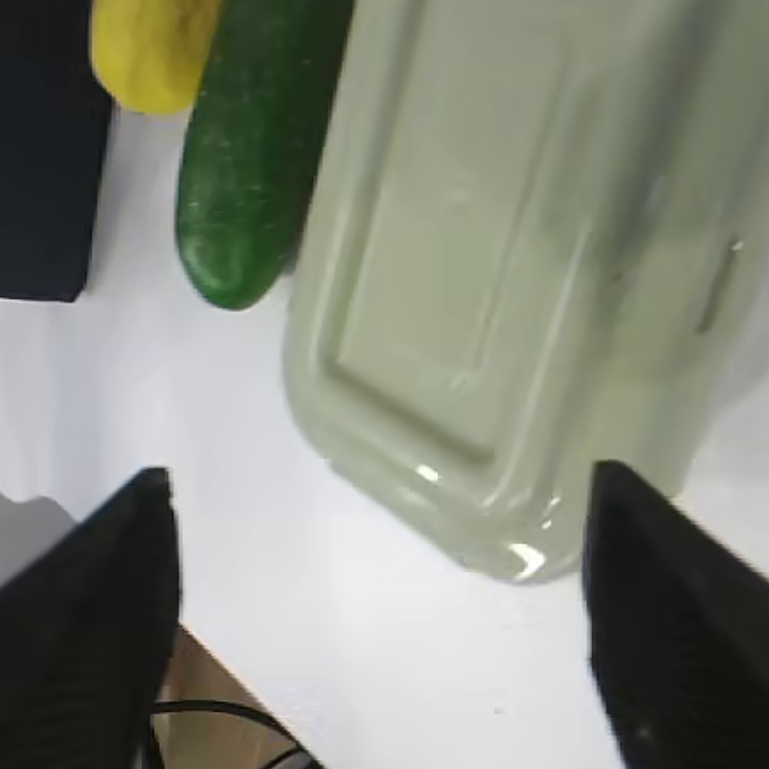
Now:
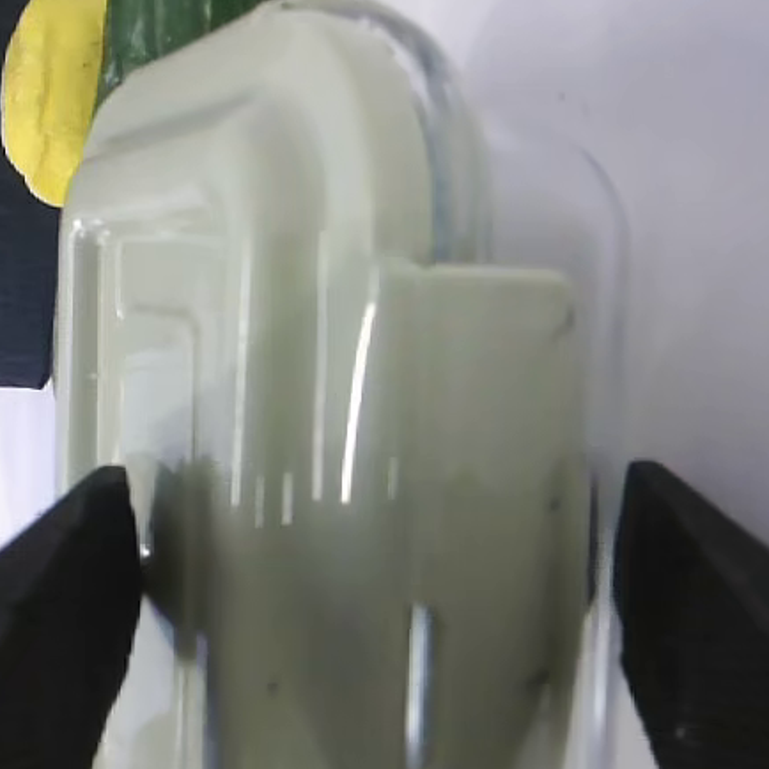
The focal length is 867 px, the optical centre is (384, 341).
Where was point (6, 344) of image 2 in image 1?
[53, 255]
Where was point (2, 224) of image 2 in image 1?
[59, 143]
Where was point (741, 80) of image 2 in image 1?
out of view
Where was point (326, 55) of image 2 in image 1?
out of view
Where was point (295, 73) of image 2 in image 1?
out of view
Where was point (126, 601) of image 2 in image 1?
on the gripper
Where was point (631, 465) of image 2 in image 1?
on the gripper
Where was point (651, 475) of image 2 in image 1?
on the gripper
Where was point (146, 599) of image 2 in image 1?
on the gripper
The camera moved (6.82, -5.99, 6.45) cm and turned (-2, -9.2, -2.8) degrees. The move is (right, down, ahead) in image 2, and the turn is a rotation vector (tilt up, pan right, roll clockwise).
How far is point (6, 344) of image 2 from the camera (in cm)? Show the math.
Same point in image 1: (53, 255)
Lens distortion: small
Corrected for the turn = (53, 255) rotated by (2, 9.2, 2.8) degrees = (208, 217)
Shift in x = 208 - 6 = 202 px
Pixels from centre = 208 - 384 = -176 px
Depth = (focal length · move right - pixels from centre · move ahead) / shift = (867 · 6.82 - (-176) · 6.45) / 202 = (5912.94 - (-1135.2)) / 202 = 7048.14 / 202 = 34.9 cm
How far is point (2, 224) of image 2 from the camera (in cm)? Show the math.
Same point in image 1: (59, 143)
Lens distortion: small
Corrected for the turn = (59, 143) rotated by (2, 9.2, 2.8) degrees = (218, 109)
Shift in x = 218 - 2 = 216 px
Pixels from centre = 218 - 384 = -166 px
Depth = (focal length · move right - pixels from centre · move ahead) / shift = (867 · 6.82 - (-166) · 6.45) / 216 = (5912.94 - (-1070.7)) / 216 = 6983.64 / 216 = 32.3 cm
